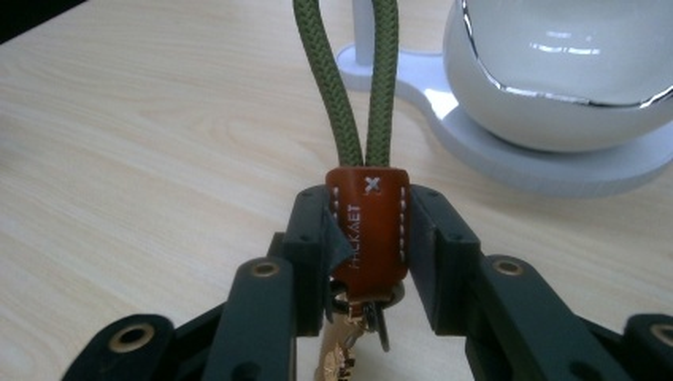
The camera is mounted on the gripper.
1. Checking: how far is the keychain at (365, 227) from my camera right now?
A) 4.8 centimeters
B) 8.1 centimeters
B
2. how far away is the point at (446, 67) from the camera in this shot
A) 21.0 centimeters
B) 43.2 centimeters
A
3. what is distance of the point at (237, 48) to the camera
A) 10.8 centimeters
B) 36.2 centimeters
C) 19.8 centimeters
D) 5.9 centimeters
B
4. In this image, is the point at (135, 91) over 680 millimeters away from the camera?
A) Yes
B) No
B
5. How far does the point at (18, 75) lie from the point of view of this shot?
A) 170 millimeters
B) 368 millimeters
B
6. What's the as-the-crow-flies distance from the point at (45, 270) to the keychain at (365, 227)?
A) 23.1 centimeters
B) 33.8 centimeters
A
